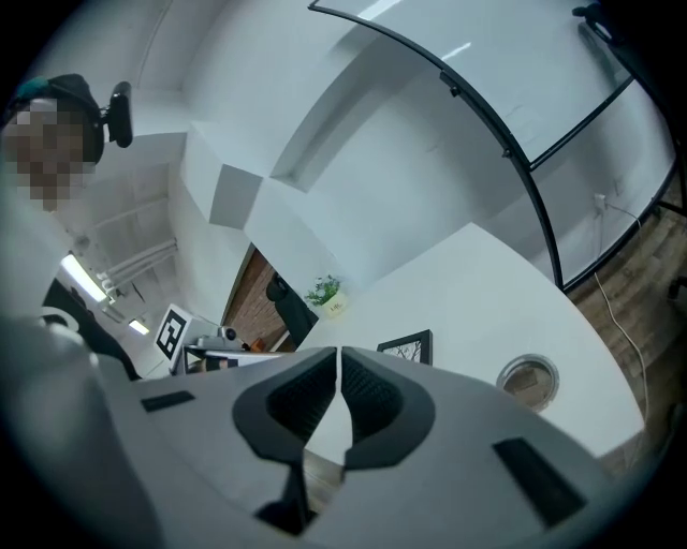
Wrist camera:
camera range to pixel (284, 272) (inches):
35.5
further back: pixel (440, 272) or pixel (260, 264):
pixel (260, 264)
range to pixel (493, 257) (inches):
10.3
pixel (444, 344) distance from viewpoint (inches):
8.3
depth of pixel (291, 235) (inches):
29.8
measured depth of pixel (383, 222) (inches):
28.9
